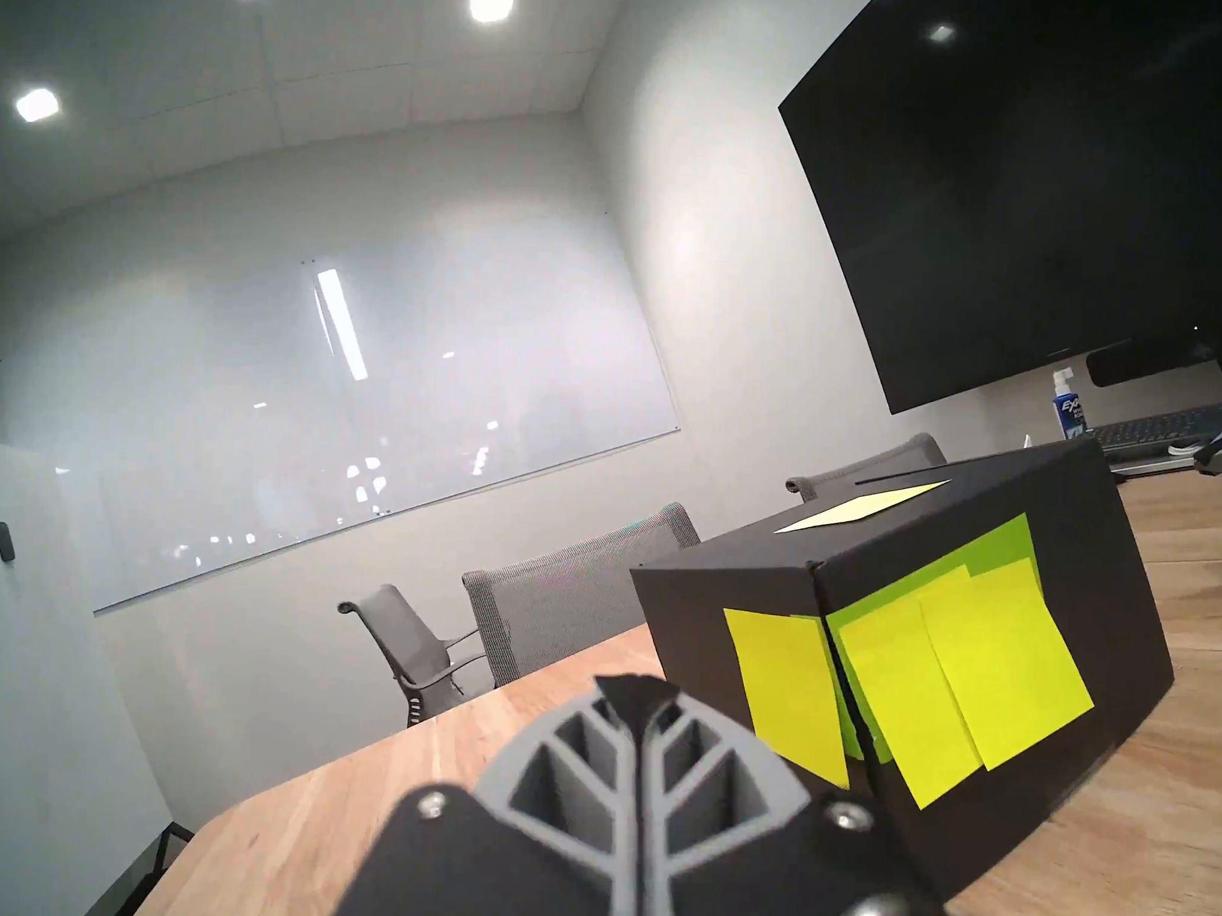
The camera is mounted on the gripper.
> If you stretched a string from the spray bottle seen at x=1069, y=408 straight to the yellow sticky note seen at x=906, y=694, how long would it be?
about 45.5 inches
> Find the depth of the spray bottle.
about 41.7 inches
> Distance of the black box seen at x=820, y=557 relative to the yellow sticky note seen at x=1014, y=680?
about 4.0 inches
